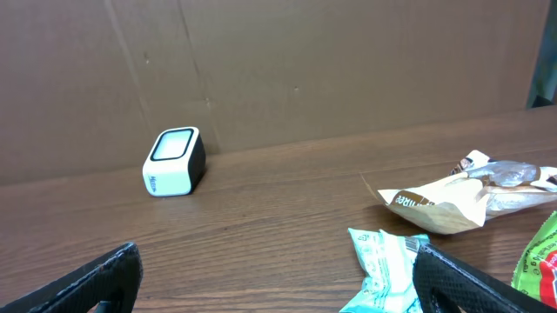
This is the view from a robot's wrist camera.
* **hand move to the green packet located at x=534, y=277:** Right by 18.8 centimetres, down by 9.5 centimetres and forward by 7.9 centimetres.
